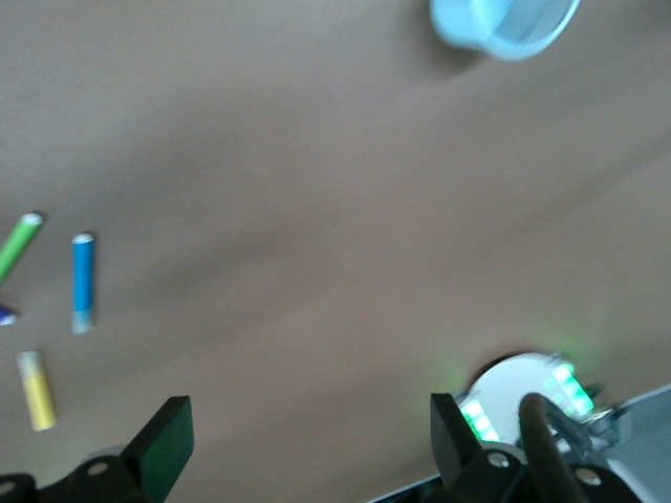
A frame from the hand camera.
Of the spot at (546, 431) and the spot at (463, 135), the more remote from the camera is the spot at (463, 135).
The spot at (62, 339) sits 50.4 cm from the camera.
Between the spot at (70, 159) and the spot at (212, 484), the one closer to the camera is the spot at (70, 159).
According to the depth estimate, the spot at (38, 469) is 60.7 cm from the camera.
